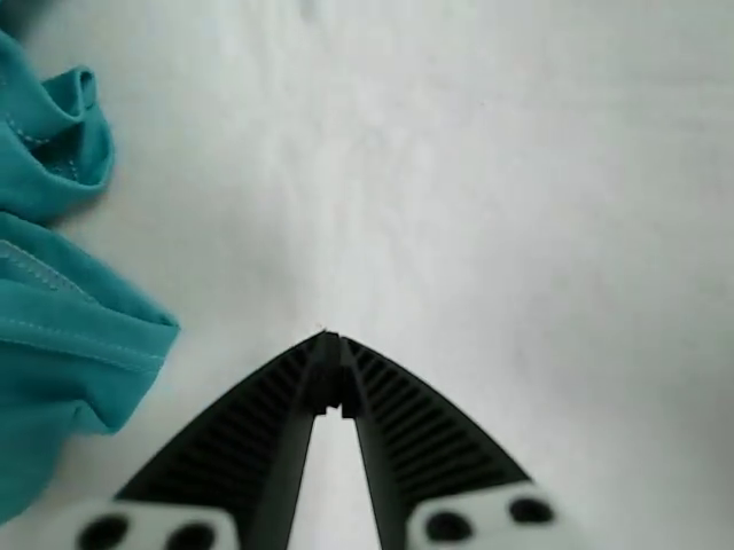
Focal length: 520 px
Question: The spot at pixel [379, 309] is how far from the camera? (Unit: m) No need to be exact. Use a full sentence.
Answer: Measured from the camera, the spot at pixel [379, 309] is 0.16 meters away.

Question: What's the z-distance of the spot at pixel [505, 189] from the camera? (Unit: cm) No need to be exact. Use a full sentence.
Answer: Looking through the camera, the spot at pixel [505, 189] is about 15 centimeters away.

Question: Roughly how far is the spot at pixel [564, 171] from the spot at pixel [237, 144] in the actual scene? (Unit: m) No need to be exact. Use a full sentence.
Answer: The real-world distance between the spot at pixel [564, 171] and the spot at pixel [237, 144] is approximately 0.09 meters.

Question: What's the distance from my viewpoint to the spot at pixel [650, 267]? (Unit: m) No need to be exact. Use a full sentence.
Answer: The spot at pixel [650, 267] appears at a camera distance of 0.15 meters.

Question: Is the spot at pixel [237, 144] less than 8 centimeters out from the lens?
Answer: No

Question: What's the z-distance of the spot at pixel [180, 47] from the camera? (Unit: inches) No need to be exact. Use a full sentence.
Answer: The estimated depth of the spot at pixel [180, 47] from the camera is 6 inches.

